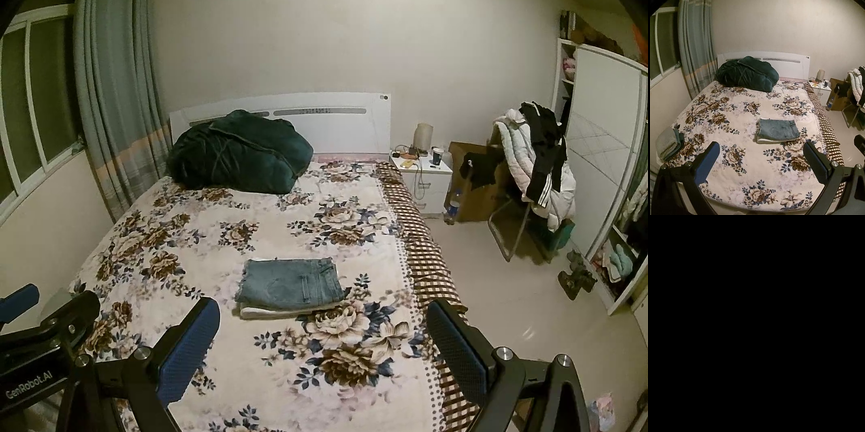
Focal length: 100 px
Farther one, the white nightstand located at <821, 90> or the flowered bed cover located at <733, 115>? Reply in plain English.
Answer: That's the white nightstand.
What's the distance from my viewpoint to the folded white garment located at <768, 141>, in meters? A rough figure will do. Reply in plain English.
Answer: It's about 0.8 m away.
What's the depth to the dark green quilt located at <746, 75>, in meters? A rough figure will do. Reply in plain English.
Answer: 1.5 m, roughly.
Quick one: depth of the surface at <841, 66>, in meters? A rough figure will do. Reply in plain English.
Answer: I'd estimate 1.6 m.
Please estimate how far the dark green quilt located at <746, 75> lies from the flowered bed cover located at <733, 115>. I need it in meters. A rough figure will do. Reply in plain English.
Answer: approx 0.7 m
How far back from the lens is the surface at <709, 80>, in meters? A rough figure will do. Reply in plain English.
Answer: About 2.0 m from the camera.
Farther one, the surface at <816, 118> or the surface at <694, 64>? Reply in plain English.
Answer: The surface at <694, 64> is further away.
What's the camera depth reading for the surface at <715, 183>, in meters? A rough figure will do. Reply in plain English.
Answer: I'd estimate 0.5 m.
